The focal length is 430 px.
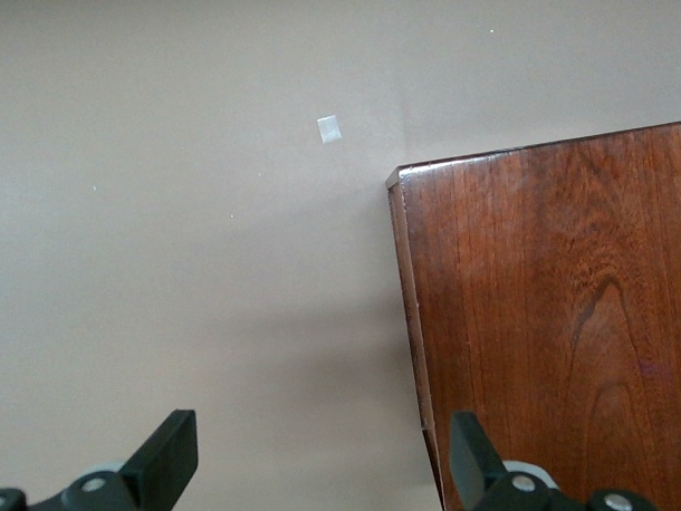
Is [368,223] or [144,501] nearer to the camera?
[144,501]

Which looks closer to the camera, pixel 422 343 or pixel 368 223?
pixel 422 343

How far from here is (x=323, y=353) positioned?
1.890ft

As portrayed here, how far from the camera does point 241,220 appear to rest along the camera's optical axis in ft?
1.844

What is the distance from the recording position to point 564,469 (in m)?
0.363

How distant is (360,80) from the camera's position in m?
0.537

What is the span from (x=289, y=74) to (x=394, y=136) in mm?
151

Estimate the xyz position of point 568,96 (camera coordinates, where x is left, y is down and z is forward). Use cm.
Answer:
(-28.1, -19.6, 52.8)

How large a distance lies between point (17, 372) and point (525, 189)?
2.237ft

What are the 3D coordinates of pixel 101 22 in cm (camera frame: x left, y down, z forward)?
(29.6, -28.8, 54.3)

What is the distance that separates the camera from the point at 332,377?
1.900 feet

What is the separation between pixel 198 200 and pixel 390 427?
0.397m

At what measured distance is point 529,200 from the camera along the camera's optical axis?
34.0 cm

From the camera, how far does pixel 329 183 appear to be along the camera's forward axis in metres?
0.552

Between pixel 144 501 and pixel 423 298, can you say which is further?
pixel 423 298

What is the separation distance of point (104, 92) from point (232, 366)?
389mm

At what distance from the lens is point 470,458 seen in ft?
0.394
